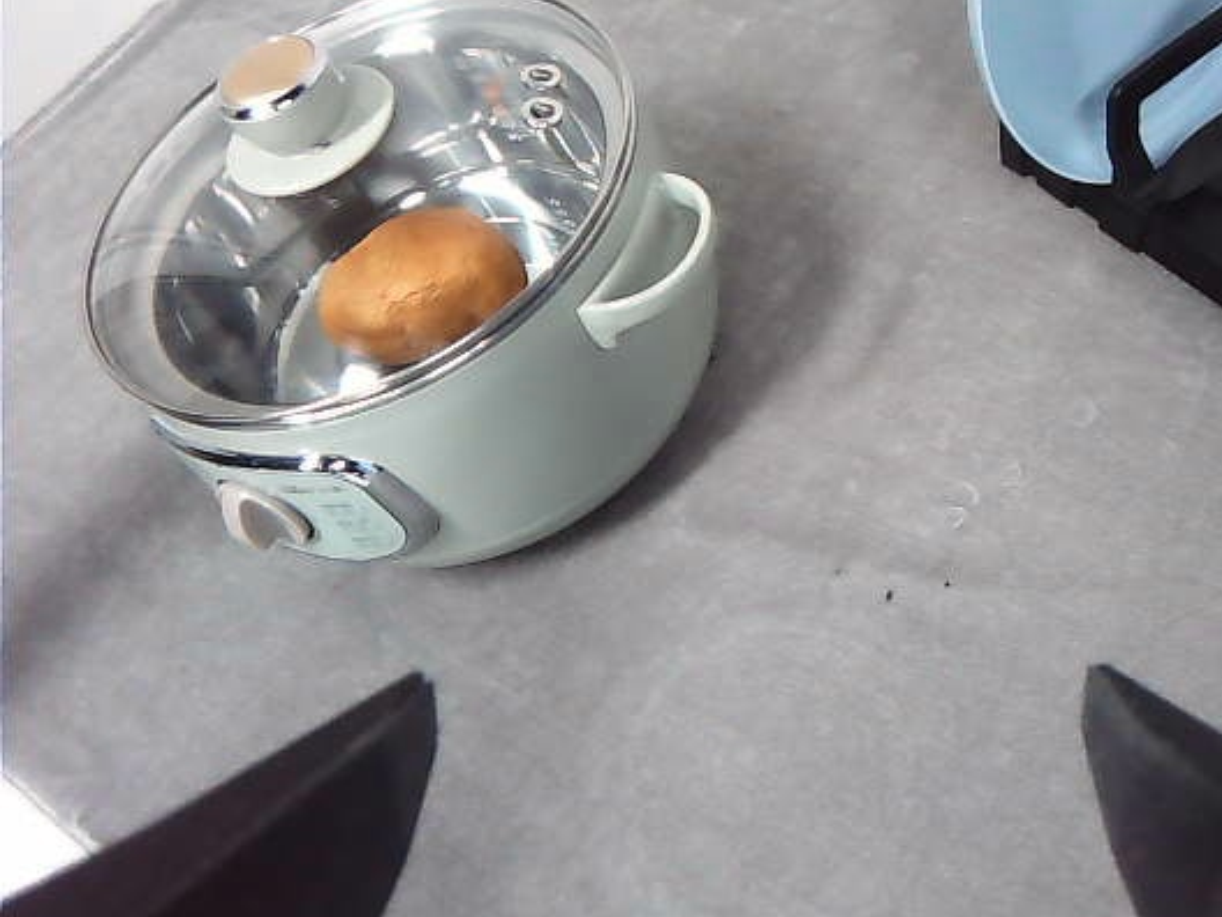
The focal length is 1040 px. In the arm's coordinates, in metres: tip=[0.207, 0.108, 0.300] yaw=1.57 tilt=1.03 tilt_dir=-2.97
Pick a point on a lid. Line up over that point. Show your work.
Lid: pixel (480, 98)
Spot straight below the gripper: below the picture
Gap right in the picture ≈ -0.178 m
Gap up in the picture ≈ 0.375 m
Picture right, in the arm's axes = (cos(yaw), sin(yaw)) = (cos(1.57), sin(1.57)) = (0.001, 1.000)
Picture up, in the arm's axes = (-sin(yaw), cos(yaw)) = (-1.000, 0.001)
Move = gap right × picture right + gap up × picture up = -0.178 × (0.001, 1.000) + 0.375 × (-1.000, 0.001) = (-0.375, -0.178) m
Goal = tip + move = (0.207, 0.108) + (-0.375, -0.178) = (-0.168, -0.070) m
Distance to move = √((-0.375)² + (-0.178)²) = 0.415 m
Lined up before the move (within 0.02 m)? 0.415 ≥ 0.02, so no
